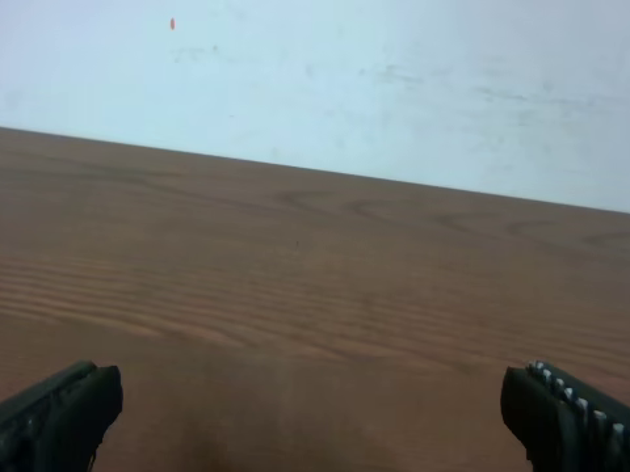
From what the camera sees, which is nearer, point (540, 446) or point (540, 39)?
point (540, 446)

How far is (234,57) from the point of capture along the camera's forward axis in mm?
543

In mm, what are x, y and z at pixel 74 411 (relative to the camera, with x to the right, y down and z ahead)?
(-43, 31, 76)

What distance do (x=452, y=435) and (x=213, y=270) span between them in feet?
0.781

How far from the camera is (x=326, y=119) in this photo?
57.7cm

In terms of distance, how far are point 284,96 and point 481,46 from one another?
253mm

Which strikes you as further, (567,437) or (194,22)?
(194,22)

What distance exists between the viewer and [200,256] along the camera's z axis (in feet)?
1.337

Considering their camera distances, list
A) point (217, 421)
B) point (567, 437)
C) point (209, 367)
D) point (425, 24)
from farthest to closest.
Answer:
1. point (425, 24)
2. point (209, 367)
3. point (217, 421)
4. point (567, 437)

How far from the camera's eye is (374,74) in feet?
1.784

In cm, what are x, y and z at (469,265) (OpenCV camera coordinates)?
(16.5, 3.2, 45.4)

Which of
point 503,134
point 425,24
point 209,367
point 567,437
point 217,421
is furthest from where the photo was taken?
point 503,134

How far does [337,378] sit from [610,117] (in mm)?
520

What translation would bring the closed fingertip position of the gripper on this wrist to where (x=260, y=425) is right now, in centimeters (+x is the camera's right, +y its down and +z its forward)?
(-3.3, 8.5, 17.0)

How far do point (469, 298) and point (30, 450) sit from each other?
39.0 centimetres

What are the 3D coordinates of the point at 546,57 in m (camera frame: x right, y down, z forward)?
(0.287, -0.222, 0.523)

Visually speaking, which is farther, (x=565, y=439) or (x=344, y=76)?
(x=344, y=76)

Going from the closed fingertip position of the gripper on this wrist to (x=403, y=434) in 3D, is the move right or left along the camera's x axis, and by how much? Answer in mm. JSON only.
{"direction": "right", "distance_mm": 58}

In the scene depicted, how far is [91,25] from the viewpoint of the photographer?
1.750ft

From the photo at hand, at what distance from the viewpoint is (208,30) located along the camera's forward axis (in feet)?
1.734

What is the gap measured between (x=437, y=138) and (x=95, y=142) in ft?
1.575

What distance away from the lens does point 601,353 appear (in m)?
0.362

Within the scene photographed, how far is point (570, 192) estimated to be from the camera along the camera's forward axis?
2.016 ft

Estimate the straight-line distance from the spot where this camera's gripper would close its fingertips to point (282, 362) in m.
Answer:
0.224

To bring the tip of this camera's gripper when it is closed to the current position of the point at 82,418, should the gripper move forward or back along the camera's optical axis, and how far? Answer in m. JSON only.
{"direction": "back", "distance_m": 0.017}

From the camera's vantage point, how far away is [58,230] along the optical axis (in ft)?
1.357

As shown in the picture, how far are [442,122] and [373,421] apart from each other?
1.387 feet
